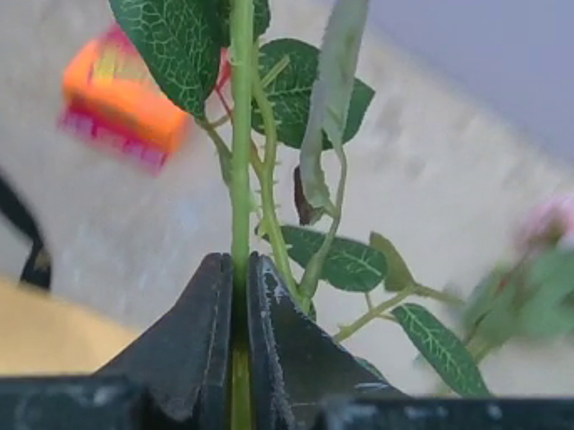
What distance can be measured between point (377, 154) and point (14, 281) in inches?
12.36

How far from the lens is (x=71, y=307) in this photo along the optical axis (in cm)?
45.9

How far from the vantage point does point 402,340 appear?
0.489 metres

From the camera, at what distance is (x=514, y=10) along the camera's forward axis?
0.543 meters

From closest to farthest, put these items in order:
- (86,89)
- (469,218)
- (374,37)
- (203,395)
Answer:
(203,395) < (86,89) < (469,218) < (374,37)

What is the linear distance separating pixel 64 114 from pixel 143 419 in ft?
1.806

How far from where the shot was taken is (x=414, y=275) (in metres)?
0.515

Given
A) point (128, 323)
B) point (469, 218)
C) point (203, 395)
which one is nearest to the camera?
point (203, 395)

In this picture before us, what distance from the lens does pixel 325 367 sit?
8.5 cm

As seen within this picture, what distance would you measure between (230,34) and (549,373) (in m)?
0.441

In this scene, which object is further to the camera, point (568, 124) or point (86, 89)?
point (568, 124)

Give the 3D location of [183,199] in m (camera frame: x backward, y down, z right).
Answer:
(-0.525, -0.012, -0.084)

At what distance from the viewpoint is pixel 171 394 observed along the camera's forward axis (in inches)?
2.85

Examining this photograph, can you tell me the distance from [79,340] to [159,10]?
360 mm

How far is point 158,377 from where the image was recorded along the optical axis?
79 mm

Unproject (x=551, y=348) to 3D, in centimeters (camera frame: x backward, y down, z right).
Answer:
(-50.6, 10.0, 19.7)

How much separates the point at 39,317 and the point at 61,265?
44 millimetres

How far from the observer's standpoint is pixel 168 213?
1.695 feet

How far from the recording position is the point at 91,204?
1.671 feet

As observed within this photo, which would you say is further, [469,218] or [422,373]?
[469,218]

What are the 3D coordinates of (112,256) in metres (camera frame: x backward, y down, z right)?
(-0.489, 0.031, -0.131)

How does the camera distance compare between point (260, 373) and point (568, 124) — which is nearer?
point (260, 373)

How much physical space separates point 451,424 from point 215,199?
501mm
